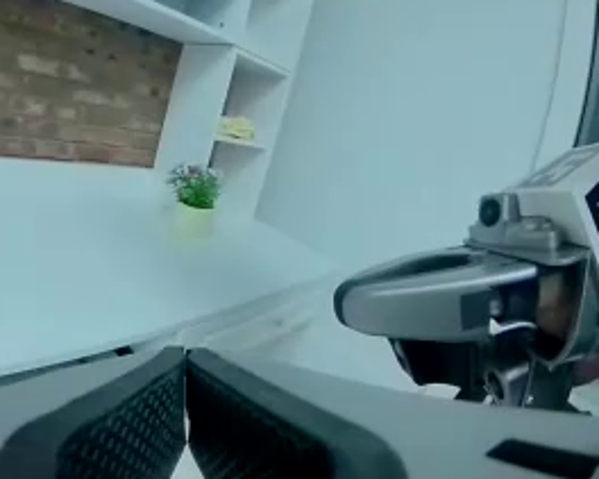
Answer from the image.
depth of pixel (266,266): 85.6 centimetres
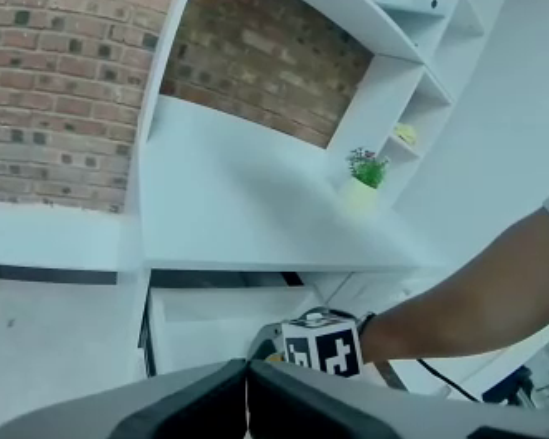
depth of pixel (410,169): 100.0 centimetres
